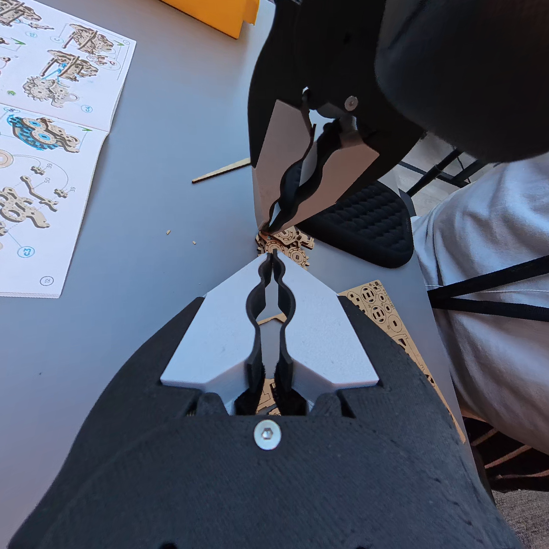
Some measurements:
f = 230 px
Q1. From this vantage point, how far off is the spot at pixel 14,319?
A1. Looking through the camera, the spot at pixel 14,319 is about 5.2 inches away.

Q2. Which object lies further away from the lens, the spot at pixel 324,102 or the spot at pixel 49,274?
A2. Of the spot at pixel 324,102 and the spot at pixel 49,274, the one sitting further away is the spot at pixel 49,274.

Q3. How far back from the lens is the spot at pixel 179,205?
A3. The estimated depth of the spot at pixel 179,205 from the camera is 7.9 inches.

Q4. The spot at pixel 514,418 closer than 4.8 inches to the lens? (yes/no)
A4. No.

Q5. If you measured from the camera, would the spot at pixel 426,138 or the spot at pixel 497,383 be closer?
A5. When the spot at pixel 426,138 and the spot at pixel 497,383 are compared by distance to the camera, the closer is the spot at pixel 497,383.

